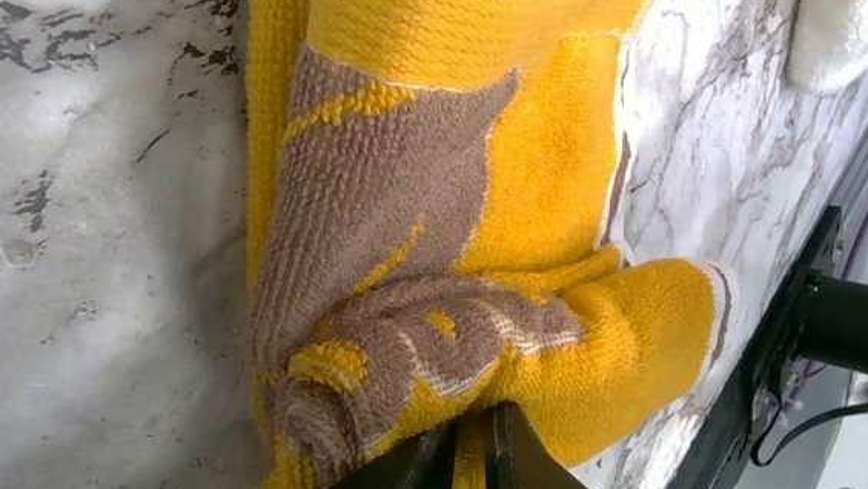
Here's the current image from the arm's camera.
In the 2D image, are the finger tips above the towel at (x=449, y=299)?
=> no
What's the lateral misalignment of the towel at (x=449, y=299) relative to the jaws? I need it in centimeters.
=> 0.2 cm to the left
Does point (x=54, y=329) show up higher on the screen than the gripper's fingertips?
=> yes
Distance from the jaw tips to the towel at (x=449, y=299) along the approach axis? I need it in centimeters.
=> 0.8 cm
